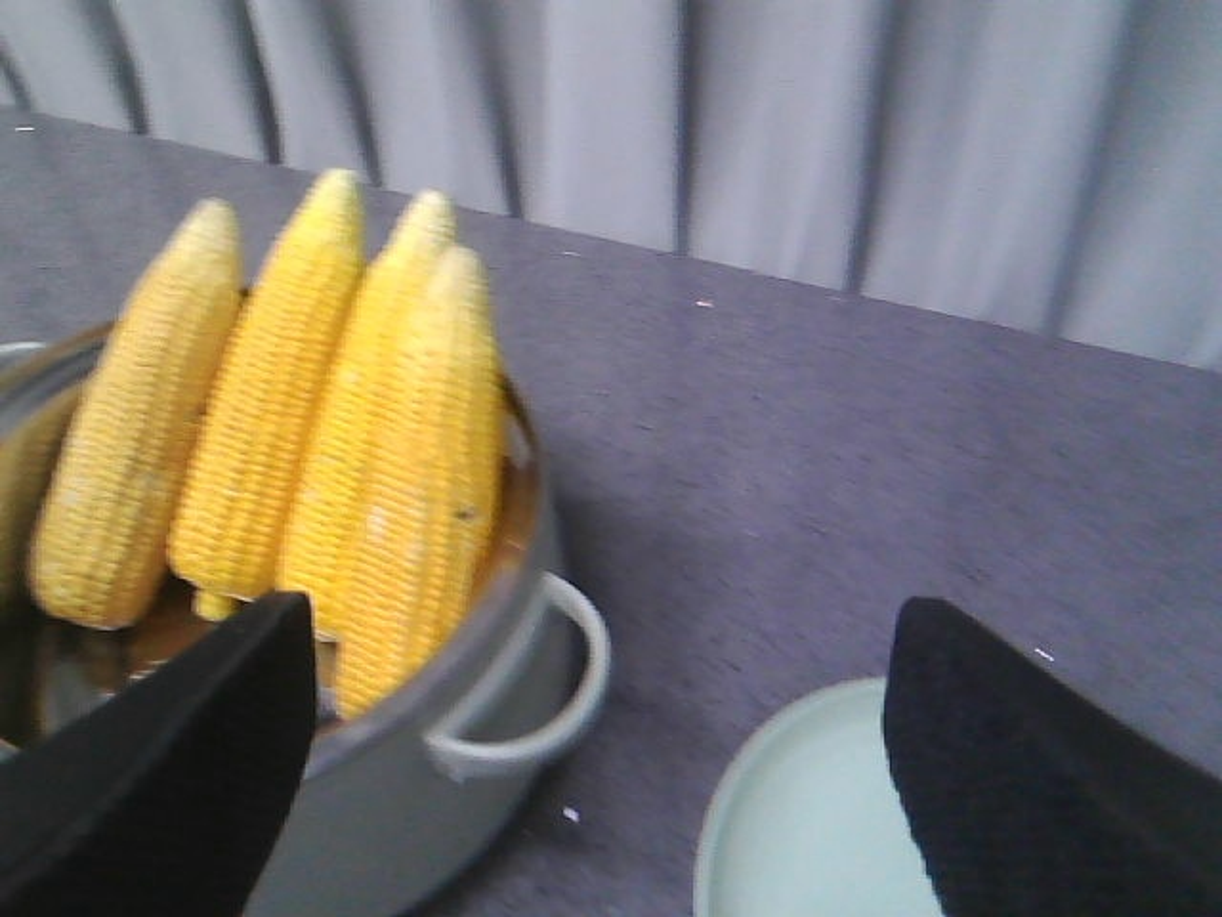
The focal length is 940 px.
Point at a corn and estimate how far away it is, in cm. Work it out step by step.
Location: (104, 524)
Edges: (80, 621), (195, 209)
Apparent size = √((195 − 80)² + (621 − 209)²) = 428 px
Physical size ≈ 17.2 cm
Distance = focal length × physical size / apparent size = 940 × 17.2 / 428 = 37.8 cm
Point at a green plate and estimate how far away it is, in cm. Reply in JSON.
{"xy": [804, 839], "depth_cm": 38.5}
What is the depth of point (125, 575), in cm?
38.3
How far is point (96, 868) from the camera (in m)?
0.07
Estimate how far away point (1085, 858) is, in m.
0.08
